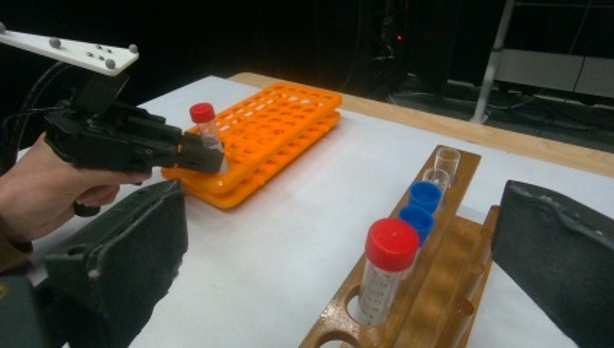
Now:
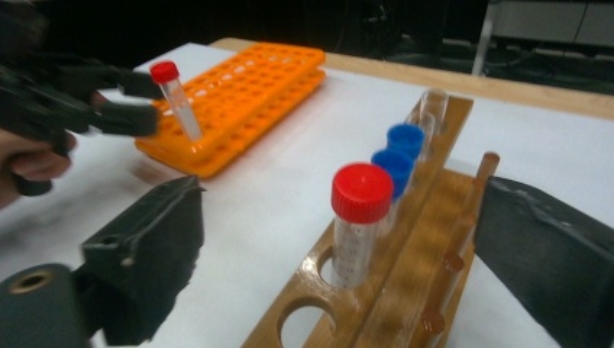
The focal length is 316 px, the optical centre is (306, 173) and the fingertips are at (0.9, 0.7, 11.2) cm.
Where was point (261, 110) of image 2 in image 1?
[282, 148]
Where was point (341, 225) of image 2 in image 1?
[372, 269]
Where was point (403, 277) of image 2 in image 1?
[414, 316]
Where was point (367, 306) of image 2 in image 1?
[389, 343]
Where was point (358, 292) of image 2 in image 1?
[381, 330]
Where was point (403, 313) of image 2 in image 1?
out of view
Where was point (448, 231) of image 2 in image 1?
[456, 274]
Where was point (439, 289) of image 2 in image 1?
[449, 331]
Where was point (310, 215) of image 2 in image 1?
[326, 251]
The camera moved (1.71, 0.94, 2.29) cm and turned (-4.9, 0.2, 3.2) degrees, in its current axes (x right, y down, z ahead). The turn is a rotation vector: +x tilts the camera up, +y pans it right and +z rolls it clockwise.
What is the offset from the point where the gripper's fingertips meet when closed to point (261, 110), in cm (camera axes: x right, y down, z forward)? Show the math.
Match in image 1: (282, 148)
Lens distortion: small, but the point shifts too little to triangulate reliably
Estimated depth: about 35.0 cm
Right of the camera = (x - centre x) * depth / focal length = (261 - 306) * 35.0 / 316 = -5.0 cm
Down from the camera = (y - centre y) * depth / focal length = (110 - 173) * 35.0 / 316 = -7.0 cm
Offset = (right, down, depth) - fingertips = (-5.0, -7.0, 35.0) - (0.9, 0.7, 11.2) = (-5.9, -7.7, 23.8) cm
Is that point where the fingertips would close? no
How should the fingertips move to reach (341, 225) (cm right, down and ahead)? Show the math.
Match in image 1: (372, 269)
Lens distortion: small
With the camera's turn undone = (372, 269) rotated by (4.9, -0.2, -3.2) degrees = (374, 236)
Parallax in x = 374 - 341 = 33 px
Pixels from centre = 374 - 306 = 68 px
Depth = (focal length * move right - pixels from centre * move ahead) / parallax = (316 * 1.71 - 68 * 2.29) / 33 = (540.36 - 155.72) / 33 = 384.64 / 33 = 11.7 cm
Right of the camera = (x - centre x) * depth / focal length = (341 - 306) * 11.7 / 316 = 1.3 cm
Down from the camera = (y - centre y) * depth / focal length = (225 - 173) * 11.7 / 316 = 1.9 cm
Offset = (right, down, depth) - fingertips = (1.3, 1.9, 11.7) - (0.9, 0.7, 11.2) = (0.4, 1.2, 0.5) cm
Is that point where the fingertips would close? maybe
